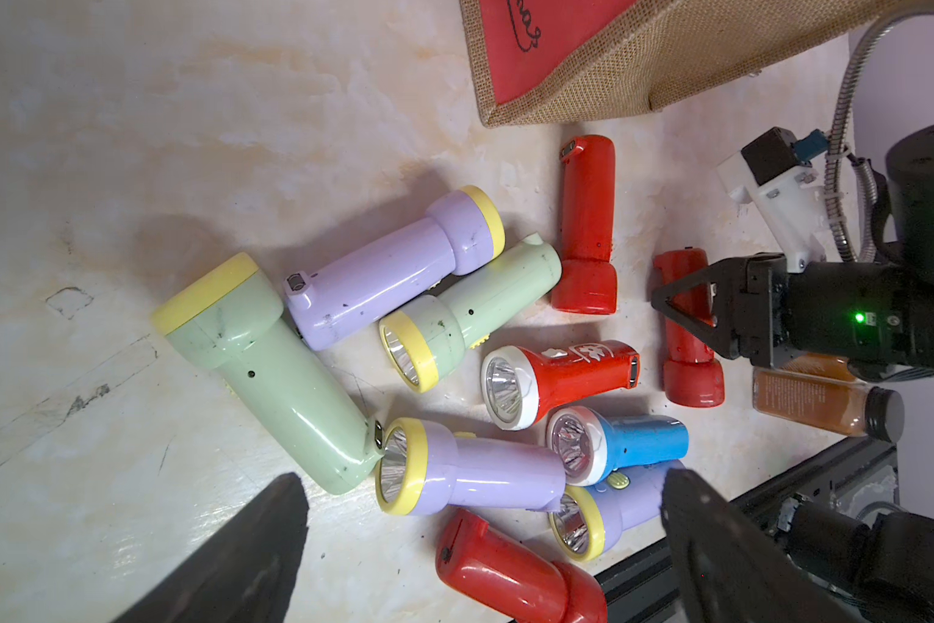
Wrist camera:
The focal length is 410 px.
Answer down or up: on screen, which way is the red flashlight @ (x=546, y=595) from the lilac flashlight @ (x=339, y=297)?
down
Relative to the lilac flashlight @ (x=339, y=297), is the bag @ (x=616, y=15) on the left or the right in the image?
right
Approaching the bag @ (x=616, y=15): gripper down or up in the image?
up
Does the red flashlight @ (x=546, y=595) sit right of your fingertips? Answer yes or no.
yes
